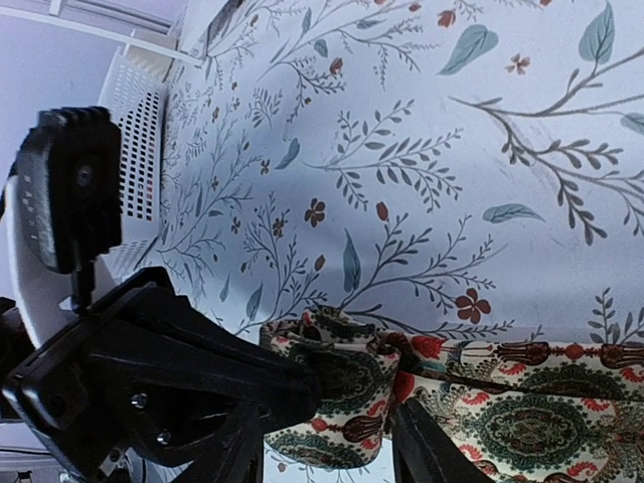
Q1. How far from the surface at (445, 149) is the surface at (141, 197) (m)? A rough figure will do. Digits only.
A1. 0.38

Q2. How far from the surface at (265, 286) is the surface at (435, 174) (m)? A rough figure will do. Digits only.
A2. 0.14

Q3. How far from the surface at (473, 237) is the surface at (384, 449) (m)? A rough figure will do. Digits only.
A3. 0.11

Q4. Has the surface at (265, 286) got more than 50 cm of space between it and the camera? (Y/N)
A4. N

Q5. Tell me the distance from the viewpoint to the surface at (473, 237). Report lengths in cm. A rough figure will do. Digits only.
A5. 13

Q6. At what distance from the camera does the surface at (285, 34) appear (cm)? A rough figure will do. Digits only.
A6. 25

